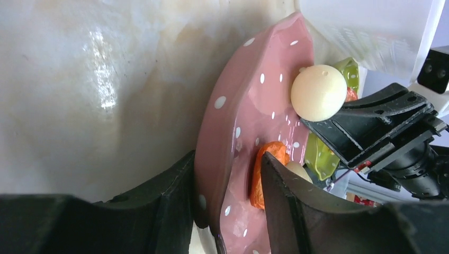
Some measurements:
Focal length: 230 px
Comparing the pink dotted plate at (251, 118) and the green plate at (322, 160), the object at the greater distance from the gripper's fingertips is the green plate.
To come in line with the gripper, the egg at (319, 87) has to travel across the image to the left.
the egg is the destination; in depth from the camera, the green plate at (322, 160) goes closer
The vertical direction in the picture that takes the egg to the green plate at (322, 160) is down.
